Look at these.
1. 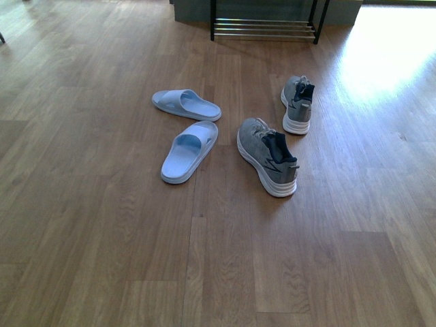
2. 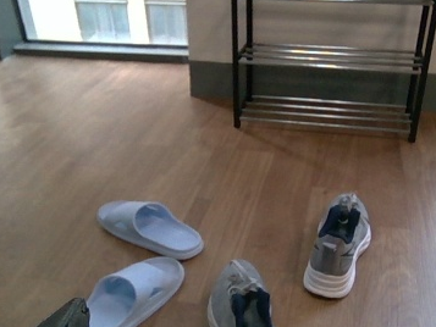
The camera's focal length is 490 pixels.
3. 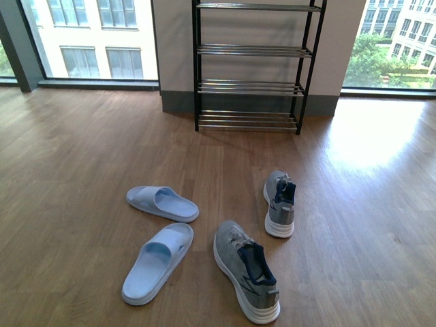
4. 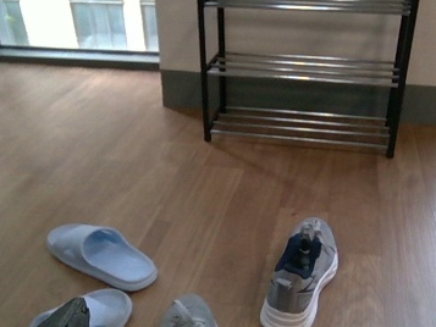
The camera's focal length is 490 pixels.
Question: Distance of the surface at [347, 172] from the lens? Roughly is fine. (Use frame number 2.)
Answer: 116 centimetres

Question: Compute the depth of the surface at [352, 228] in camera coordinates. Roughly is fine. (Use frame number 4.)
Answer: 96 centimetres

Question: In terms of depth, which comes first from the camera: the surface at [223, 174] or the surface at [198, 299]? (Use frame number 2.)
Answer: The surface at [198, 299]

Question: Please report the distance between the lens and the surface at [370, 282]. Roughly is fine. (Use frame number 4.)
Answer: 82 centimetres

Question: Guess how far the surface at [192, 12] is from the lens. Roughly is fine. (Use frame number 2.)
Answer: 145 centimetres

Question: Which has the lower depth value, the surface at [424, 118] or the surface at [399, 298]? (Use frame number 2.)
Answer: The surface at [399, 298]

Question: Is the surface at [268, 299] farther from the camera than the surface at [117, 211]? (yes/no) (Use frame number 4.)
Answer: No

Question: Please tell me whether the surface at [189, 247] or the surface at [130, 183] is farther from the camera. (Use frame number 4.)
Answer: The surface at [130, 183]

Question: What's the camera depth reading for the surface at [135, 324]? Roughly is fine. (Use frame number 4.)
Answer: 76 centimetres

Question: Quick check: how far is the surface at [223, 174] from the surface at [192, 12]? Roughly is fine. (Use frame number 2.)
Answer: 54 centimetres

